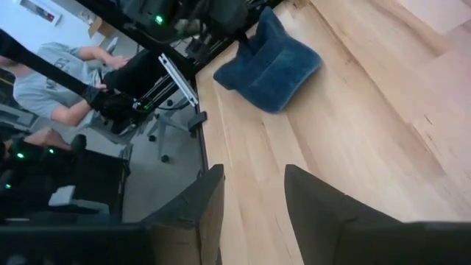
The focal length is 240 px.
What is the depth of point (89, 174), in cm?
223.0
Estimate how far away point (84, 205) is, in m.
1.41
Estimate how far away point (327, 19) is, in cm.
44.8
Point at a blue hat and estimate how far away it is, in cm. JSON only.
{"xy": [272, 66], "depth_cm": 43.4}
